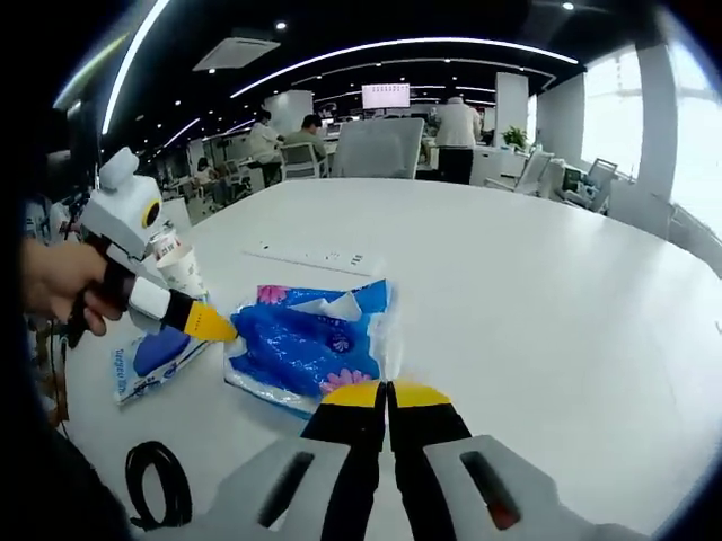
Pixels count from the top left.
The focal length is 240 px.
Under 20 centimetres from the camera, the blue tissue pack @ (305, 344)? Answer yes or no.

Yes

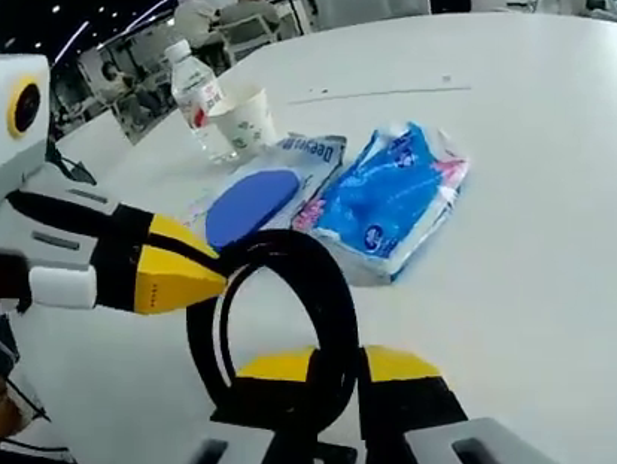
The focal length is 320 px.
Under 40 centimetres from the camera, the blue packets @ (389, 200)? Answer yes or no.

Yes

